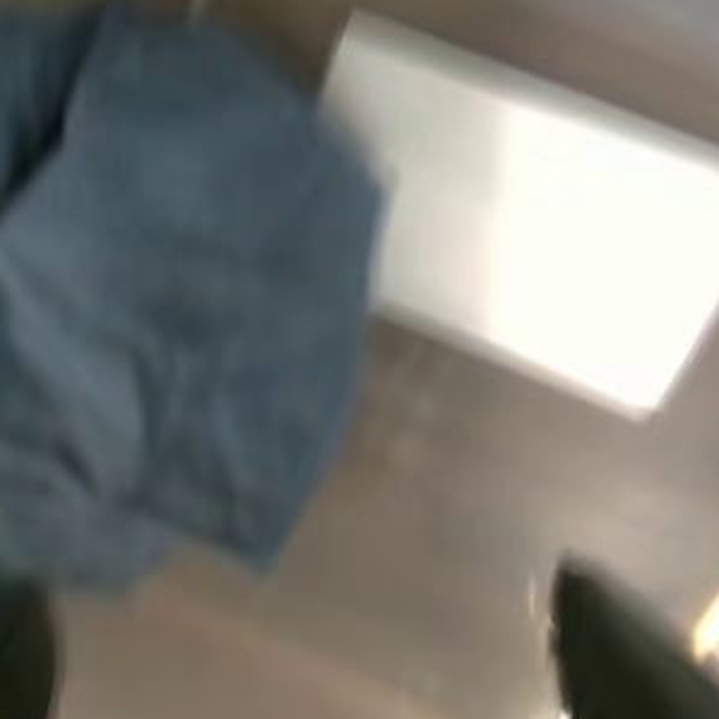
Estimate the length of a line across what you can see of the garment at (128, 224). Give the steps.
Actual span ≈ 17.1 cm
Opposite edges: (74, 586), (159, 18)
Apparent span = √((159 − 74)² + (586 − 18)²) = 574 px
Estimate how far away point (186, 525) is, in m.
0.229
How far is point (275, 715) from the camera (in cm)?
31.1
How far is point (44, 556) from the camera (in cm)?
24.1
